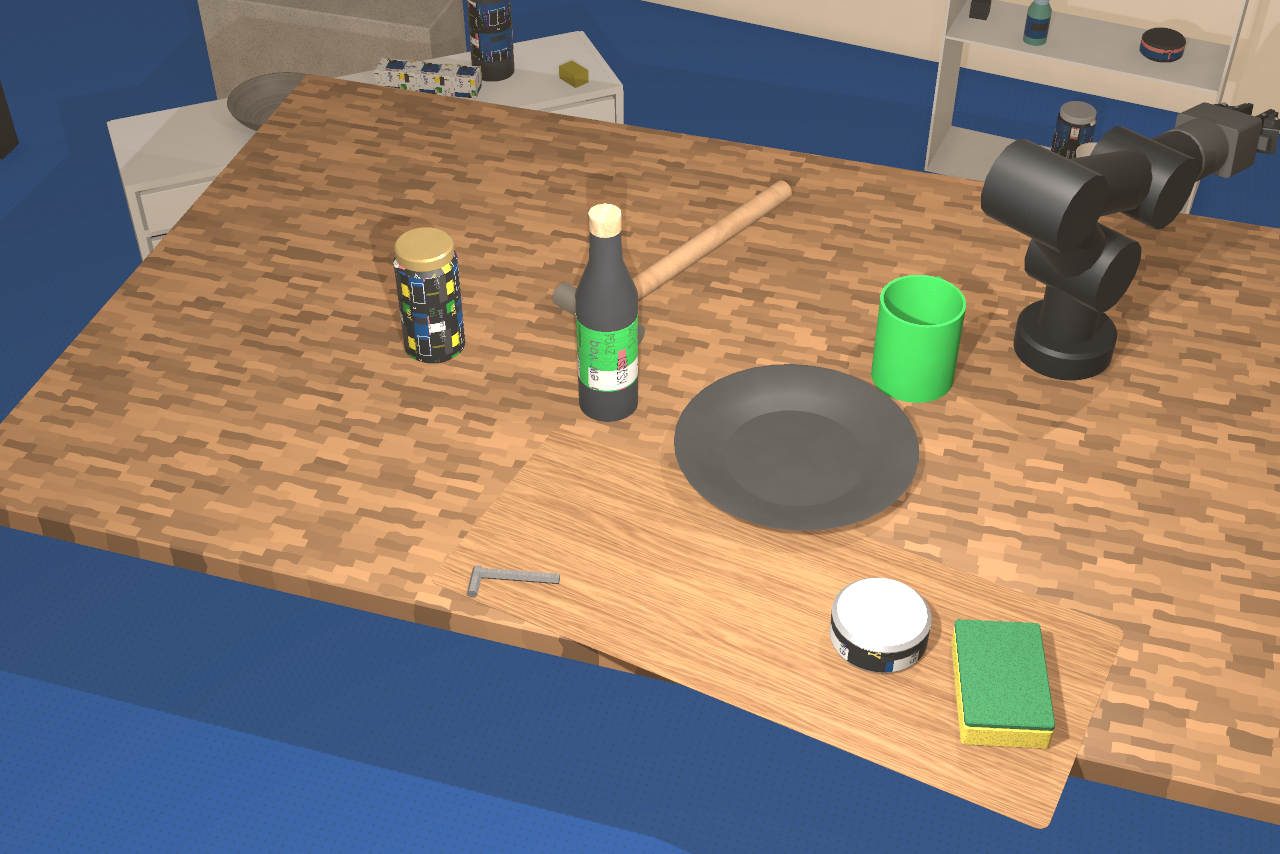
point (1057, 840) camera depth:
228cm
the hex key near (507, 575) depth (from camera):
147cm
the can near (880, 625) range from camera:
139cm
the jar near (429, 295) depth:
163cm
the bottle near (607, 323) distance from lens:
155cm
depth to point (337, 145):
201cm
